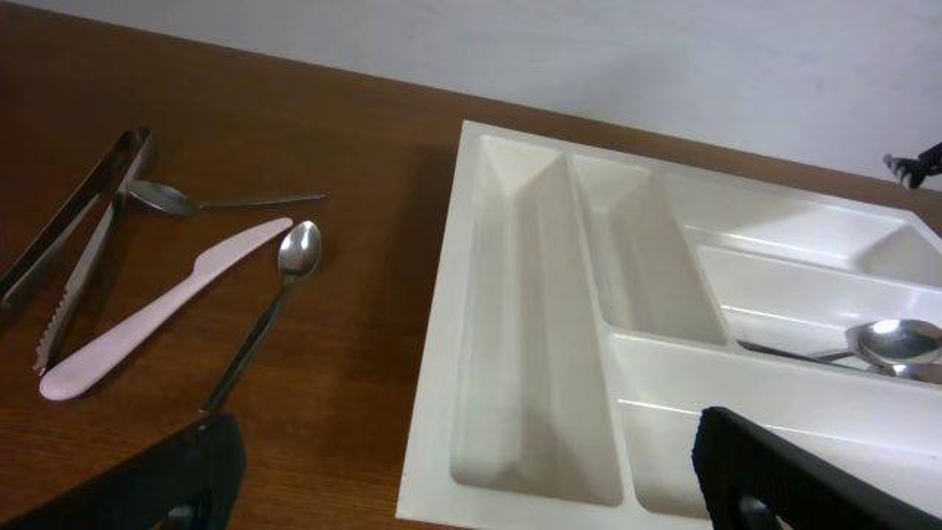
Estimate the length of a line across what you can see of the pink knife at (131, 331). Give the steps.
Physical size: about 16.2 cm
Edge pixels: (46, 397), (277, 219)
Size in pixels = sqrt((277 - 46)^2 + (397 - 219)^2) = 292 px
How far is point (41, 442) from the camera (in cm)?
21.0
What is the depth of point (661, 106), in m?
0.596
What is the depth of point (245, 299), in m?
0.289
